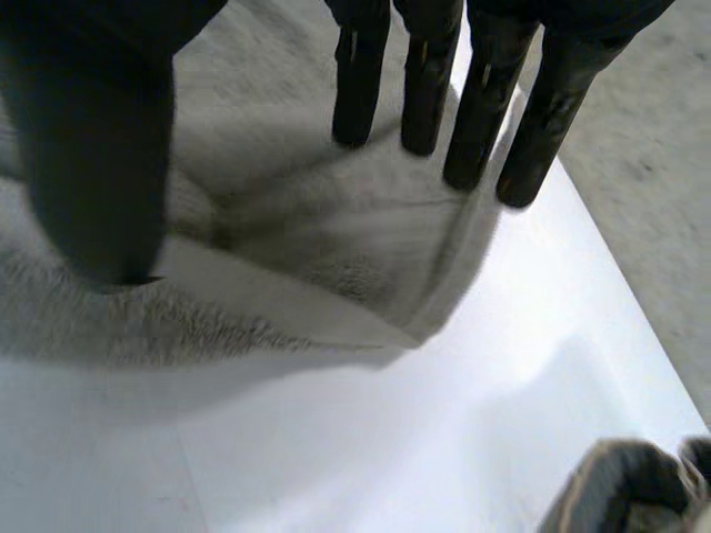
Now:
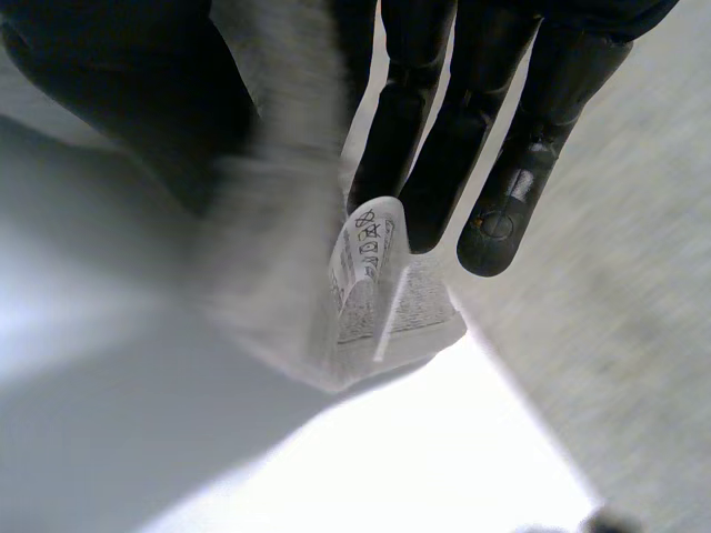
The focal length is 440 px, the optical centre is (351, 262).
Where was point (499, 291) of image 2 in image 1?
[657, 223]
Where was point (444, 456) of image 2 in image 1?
[555, 357]
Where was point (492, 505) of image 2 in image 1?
[595, 411]
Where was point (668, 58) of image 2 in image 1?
out of view
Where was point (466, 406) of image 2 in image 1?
[589, 325]
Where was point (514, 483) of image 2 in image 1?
[626, 404]
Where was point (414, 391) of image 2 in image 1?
[537, 296]
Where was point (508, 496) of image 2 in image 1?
[614, 411]
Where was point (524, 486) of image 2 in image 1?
[637, 410]
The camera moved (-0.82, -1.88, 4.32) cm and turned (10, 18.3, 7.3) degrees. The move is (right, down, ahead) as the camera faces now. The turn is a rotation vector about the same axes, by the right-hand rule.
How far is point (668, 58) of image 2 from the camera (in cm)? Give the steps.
Same point in image 1: out of view, so can't triangulate
Estimated depth ≈ 44.8 cm
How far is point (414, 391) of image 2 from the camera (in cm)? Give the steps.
Same point in image 1: (537, 296)
Lens distortion: small
Corrected for the turn = (537, 296) rotated by (-10, -18.3, -7.3) degrees = (396, 355)
Disparity in y = 355 - 391 = -36 px
Pixels from centre = 355 - 262 = 93 px
Depth = (focal length * move down - pixels from centre * move ahead) / disparity = (440 * (-1.88) - 93 * 4.32) / (-36) = (-827.2 - 401.76) / (-36) = -1228.96 / (-36) = 34.1 cm
